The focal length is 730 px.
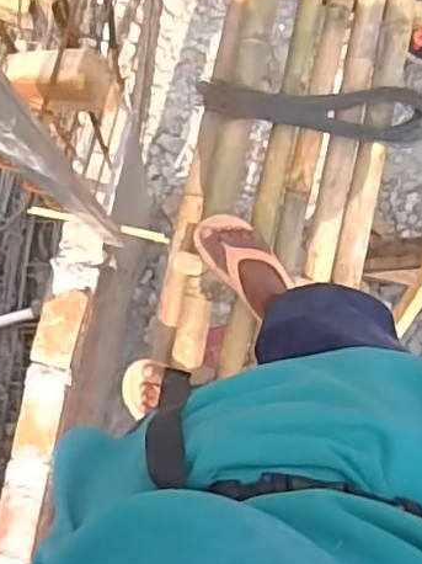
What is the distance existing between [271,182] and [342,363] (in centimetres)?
86.4

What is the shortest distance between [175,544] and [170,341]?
3.391 feet

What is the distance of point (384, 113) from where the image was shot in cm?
134.3

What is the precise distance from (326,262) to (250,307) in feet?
0.60

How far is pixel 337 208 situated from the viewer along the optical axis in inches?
54.29

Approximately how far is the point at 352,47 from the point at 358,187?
0.27 meters

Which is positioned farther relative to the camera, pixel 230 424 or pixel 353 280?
pixel 353 280

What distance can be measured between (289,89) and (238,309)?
425mm

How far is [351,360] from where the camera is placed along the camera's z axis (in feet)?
1.80

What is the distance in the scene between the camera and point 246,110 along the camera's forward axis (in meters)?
1.34

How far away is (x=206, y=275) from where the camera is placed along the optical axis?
1.35m

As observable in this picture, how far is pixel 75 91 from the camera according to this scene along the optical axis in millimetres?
654

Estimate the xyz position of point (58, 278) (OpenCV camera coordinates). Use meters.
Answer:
(-0.294, -0.007, 1.422)

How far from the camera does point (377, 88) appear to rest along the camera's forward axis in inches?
54.16

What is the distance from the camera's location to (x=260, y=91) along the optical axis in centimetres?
134.3

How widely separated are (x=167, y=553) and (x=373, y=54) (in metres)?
1.18

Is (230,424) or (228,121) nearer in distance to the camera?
(230,424)

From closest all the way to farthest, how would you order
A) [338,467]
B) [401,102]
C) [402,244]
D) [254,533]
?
[254,533]
[338,467]
[401,102]
[402,244]

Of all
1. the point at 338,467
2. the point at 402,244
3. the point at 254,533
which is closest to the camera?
the point at 254,533

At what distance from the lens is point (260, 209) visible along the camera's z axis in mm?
1382

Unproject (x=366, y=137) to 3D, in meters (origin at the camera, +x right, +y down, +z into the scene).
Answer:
(0.291, -0.272, 1.355)

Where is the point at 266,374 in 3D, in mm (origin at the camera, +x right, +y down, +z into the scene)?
(41, 68, 544)

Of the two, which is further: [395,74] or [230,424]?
[395,74]
